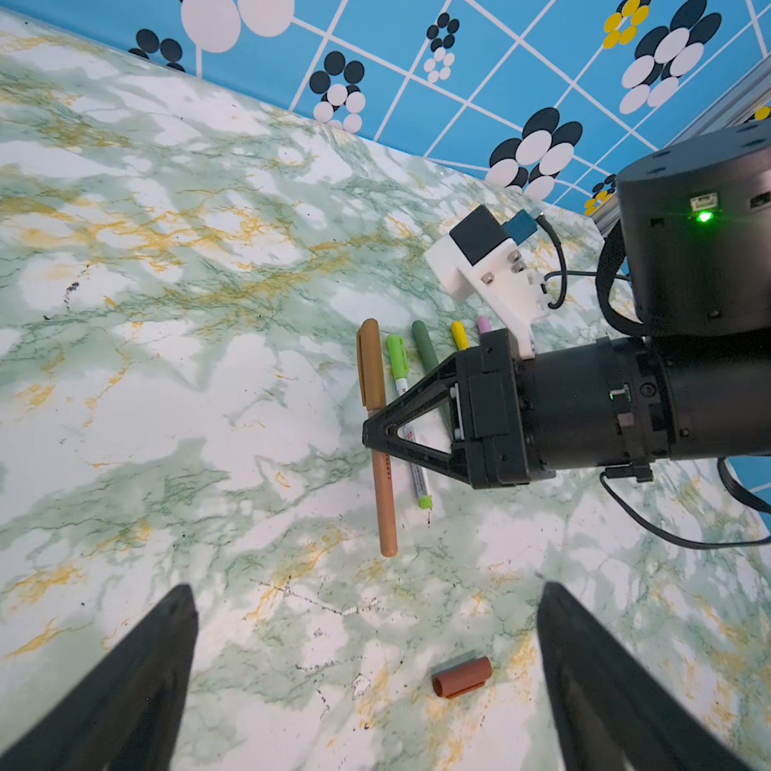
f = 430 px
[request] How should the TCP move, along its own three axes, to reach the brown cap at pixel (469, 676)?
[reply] right: 67 mm, down: 203 mm, forward: 97 mm
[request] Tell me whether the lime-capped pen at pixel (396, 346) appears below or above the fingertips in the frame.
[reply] above
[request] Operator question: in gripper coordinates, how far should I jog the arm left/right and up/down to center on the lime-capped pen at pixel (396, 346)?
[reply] right: 31 mm, down: 74 mm
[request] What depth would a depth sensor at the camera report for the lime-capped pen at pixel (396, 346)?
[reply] ~378 mm
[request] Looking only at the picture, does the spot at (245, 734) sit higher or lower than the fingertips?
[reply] lower
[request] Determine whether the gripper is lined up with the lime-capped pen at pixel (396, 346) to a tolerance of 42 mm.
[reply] nope
